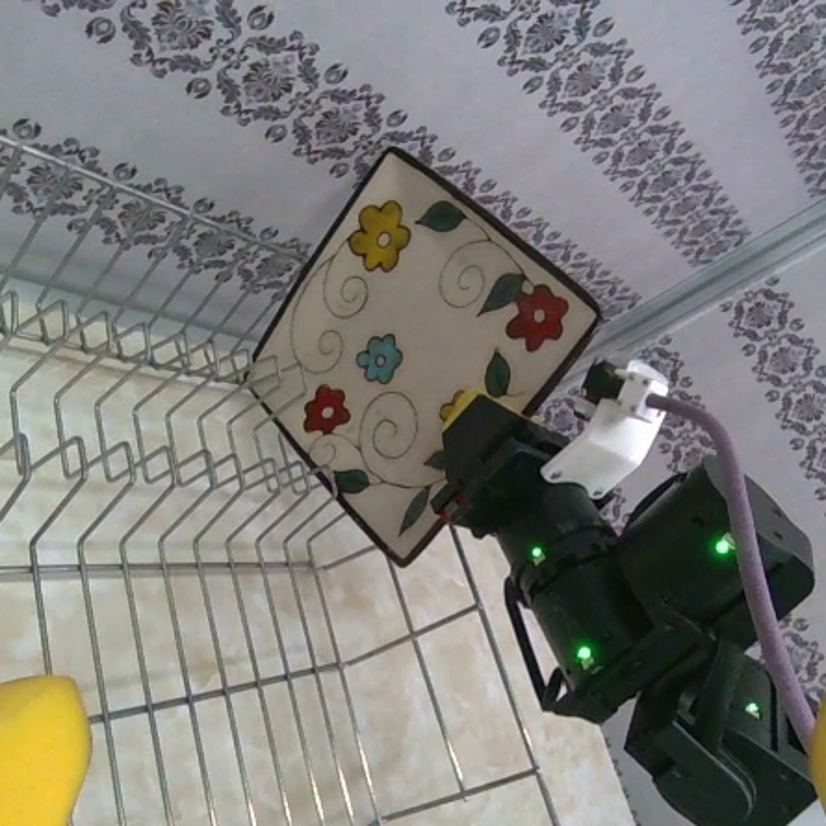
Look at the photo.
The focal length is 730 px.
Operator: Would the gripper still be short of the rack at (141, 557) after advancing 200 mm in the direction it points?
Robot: Yes
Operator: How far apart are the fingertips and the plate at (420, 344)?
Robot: ~414 mm
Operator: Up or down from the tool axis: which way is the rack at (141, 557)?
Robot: Down
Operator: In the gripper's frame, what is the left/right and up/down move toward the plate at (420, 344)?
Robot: 20 mm to the left and 80 mm down
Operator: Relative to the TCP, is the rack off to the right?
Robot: No
